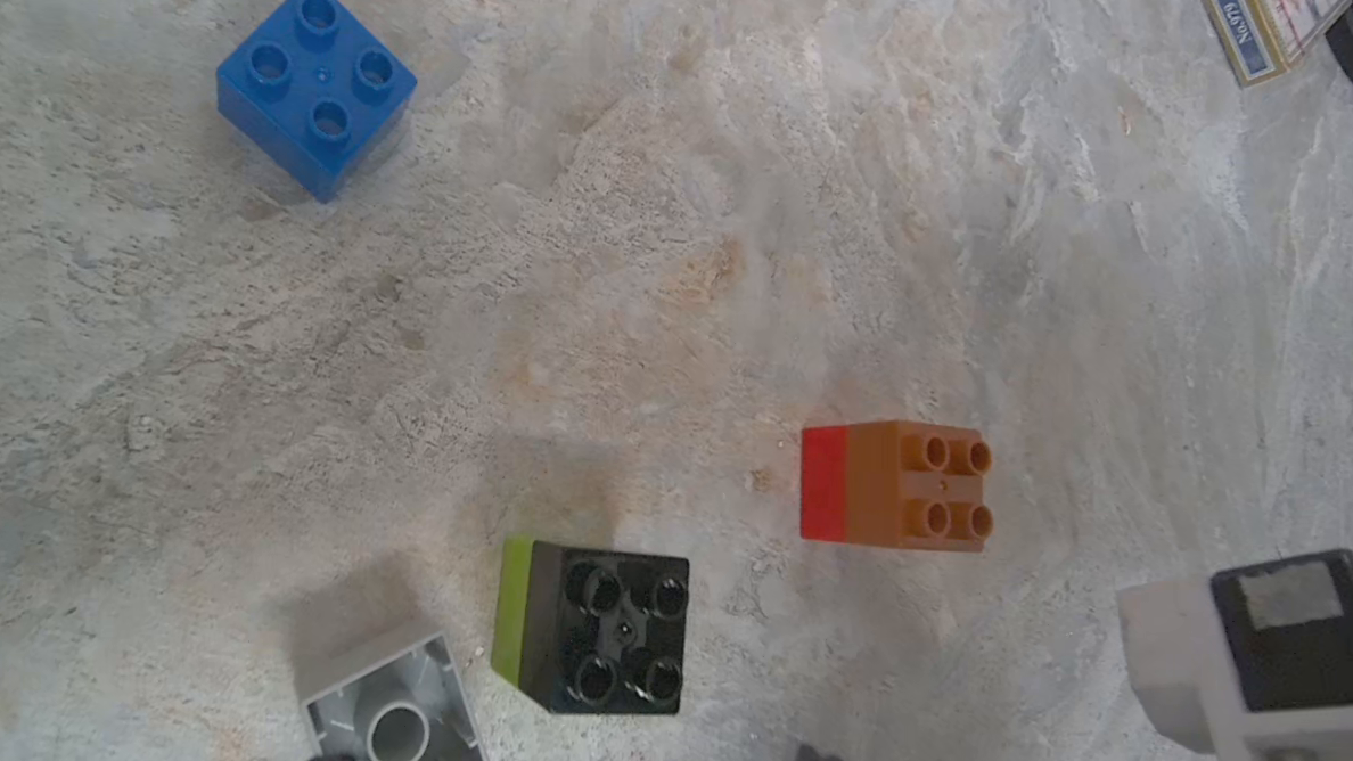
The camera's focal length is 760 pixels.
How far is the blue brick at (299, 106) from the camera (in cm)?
16.0
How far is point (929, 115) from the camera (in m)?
0.269
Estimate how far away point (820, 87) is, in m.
0.250
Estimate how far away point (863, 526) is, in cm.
20.3
